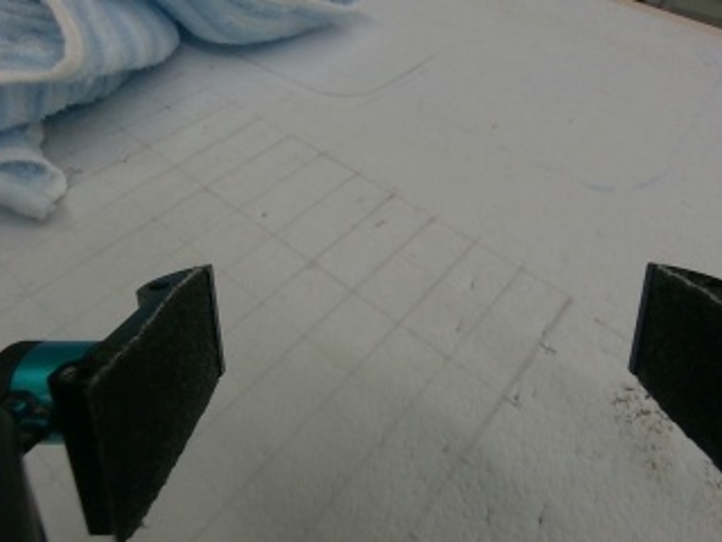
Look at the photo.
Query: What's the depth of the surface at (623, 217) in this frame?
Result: 19 centimetres
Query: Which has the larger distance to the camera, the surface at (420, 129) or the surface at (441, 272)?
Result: The surface at (420, 129)
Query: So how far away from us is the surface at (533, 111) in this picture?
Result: 24 centimetres
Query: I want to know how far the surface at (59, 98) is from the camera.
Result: 20 centimetres
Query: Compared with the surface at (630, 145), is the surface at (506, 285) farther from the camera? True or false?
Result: False
